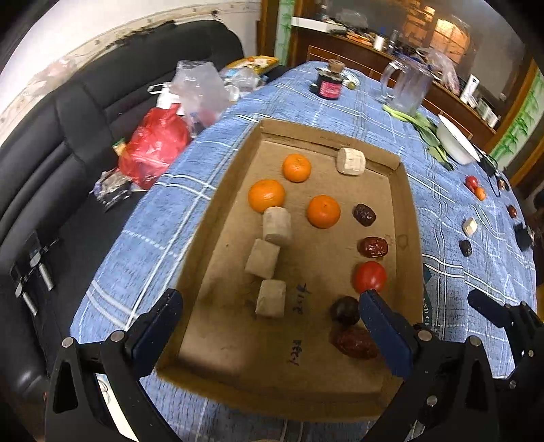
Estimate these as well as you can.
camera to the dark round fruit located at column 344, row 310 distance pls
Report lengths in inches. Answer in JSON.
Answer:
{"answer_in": 6.2}
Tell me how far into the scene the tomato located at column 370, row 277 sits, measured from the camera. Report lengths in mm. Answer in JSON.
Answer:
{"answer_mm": 167}
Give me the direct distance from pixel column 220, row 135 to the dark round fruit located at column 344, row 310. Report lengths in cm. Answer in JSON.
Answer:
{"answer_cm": 26.6}
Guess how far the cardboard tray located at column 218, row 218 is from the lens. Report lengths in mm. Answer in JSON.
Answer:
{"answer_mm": 192}
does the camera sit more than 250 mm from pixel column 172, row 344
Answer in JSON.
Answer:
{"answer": false}
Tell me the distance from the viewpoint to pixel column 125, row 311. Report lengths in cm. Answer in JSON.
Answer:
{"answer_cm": 14.6}
